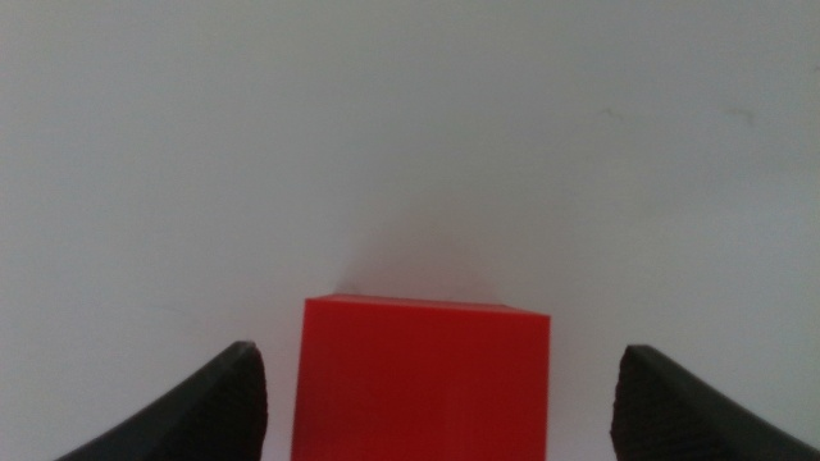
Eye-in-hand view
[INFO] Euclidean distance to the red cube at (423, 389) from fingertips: 0.5 centimetres
